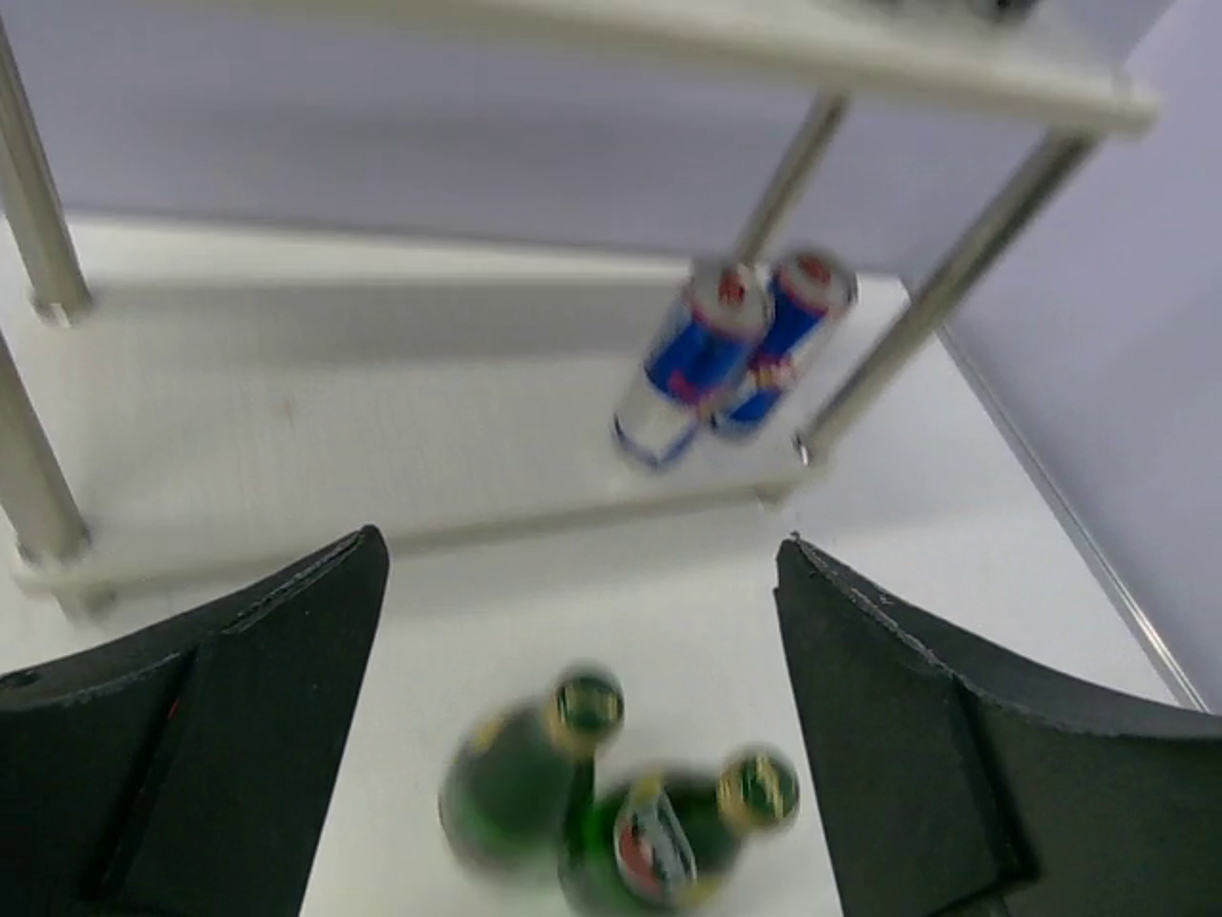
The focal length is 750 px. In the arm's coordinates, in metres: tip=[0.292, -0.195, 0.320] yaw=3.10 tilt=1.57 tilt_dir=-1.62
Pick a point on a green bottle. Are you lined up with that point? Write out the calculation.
Green bottle: pixel (655, 849)
Going straight down, the gripper lands at: (397, 860)
Gap right in the picture ~ 0.092 m
Gap up in the picture ~ -0.011 m
Picture right, in the arm's axes = (cos(yaw), sin(yaw)) = (cos(3.10), sin(3.10)) = (-0.999, 0.042)
Picture up, in the arm's axes = (-sin(yaw), cos(yaw)) = (-0.042, -0.999)
Move = gap right * picture right + gap up * picture up = 0.092 * (-0.999, 0.042) + (-0.011) * (-0.042, -0.999) = (-0.091, 0.015) m
New position = tip + move = (0.292, -0.195) + (-0.091, 0.015) = (0.201, -0.180) m
Distance to move = sqrt((-0.091)**2 + 0.015**2) = 0.092 m
Lined up (within 0.02 m)? 0.092 >= 0.02, so no
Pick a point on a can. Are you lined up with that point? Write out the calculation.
Can: pixel (718, 316)
Going straight down, the gripper lands at: (397, 860)
Gap right in the picture ~ 0.102 m
Gap up in the picture ~ 0.233 m
Picture right, in the arm's axes = (cos(yaw), sin(yaw)) = (cos(3.10), sin(3.10)) = (-0.999, 0.042)
Picture up, in the arm's axes = (-sin(yaw), cos(yaw)) = (-0.042, -0.999)
Move = gap right * picture right + gap up * picture up = 0.102 * (-0.999, 0.042) + 0.233 * (-0.042, -0.999) = (-0.112, -0.228) m
New position = tip + move = (0.292, -0.195) + (-0.112, -0.228) = (0.180, -0.423) m
Distance to move = sqrt((-0.112)**2 + (-0.228)**2) = 0.254 m
Lined up (within 0.02 m)? 0.254 >= 0.02, so no
